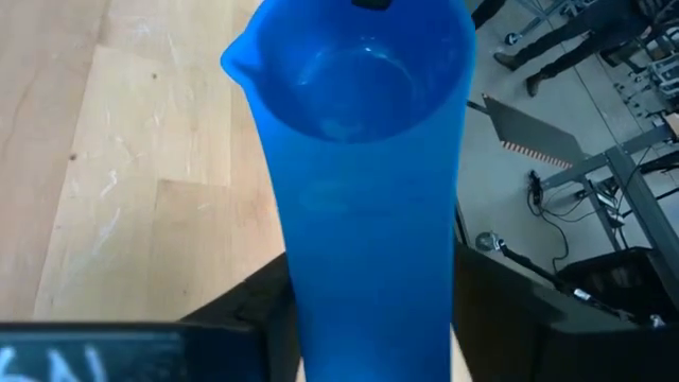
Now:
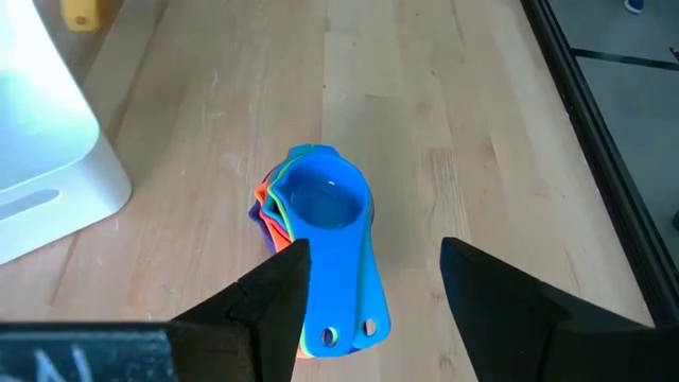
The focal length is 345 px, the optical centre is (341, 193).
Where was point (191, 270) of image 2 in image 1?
out of view
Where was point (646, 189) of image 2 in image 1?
[460, 213]
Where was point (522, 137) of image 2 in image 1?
hidden
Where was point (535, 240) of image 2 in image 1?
out of view
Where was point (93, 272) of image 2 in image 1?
out of view
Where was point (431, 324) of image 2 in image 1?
out of view
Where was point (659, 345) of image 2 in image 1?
on the gripper
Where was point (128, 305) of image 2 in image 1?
out of view
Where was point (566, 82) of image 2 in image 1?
hidden
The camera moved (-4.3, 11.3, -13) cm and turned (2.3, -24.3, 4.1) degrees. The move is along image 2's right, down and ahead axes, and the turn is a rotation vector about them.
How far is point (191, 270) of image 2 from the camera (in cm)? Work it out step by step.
Match in image 1: out of view, so can't triangulate
Estimated depth ≈ 26.2 cm
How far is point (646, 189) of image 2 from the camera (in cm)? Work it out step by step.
Match in image 1: (460, 213)
Lens distortion: small
Without the rotation = (460, 213) rotated by (-2.3, 24.3, -4.1) degrees = (669, 218)
Disparity in y = 218 - 189 = 29 px
Pixels from centre = 218 - 193 = 25 px
Depth = (focal length * move down - pixels from centre * move ahead) / disparity = (345 * 11.3 - 25 * (-13)) / 29 = (3898.5 - (-325)) / 29 = 4223.5 / 29 = 145.6 cm
